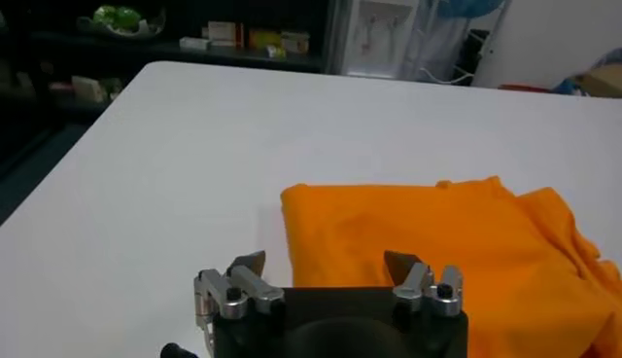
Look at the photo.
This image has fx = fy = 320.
In this photo, of the surface at (468, 45) and the surface at (347, 36), the more distant one is the surface at (468, 45).
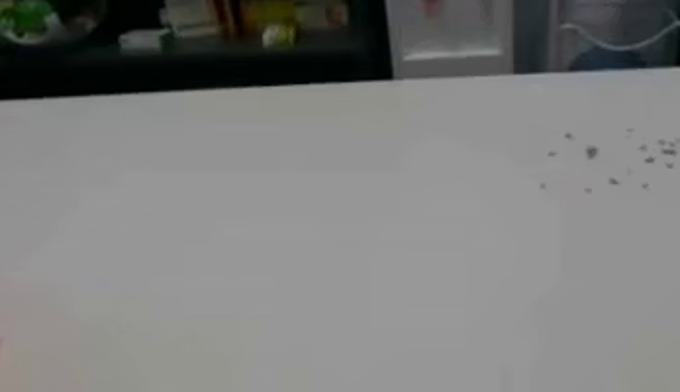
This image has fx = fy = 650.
In this photo, of the surface at (98, 120) and the surface at (338, 18), the more distant one is the surface at (338, 18).
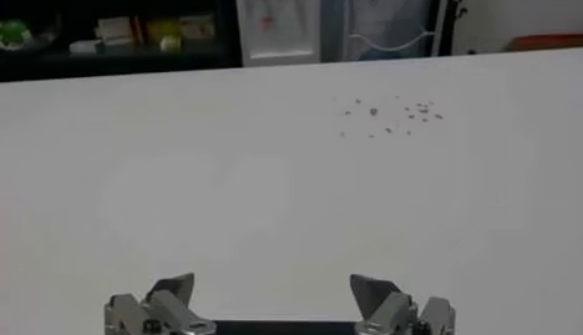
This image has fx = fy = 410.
In this photo, of the surface at (465, 283) and the surface at (263, 133), the more distant one is the surface at (263, 133).
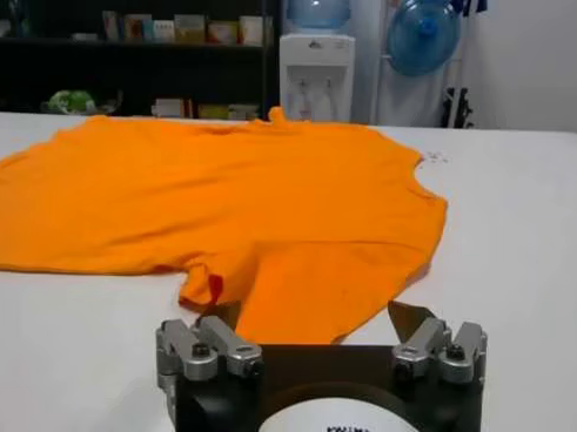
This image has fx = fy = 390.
In this photo, of the surface at (475, 96) and the surface at (342, 214), the more distant one is the surface at (475, 96).
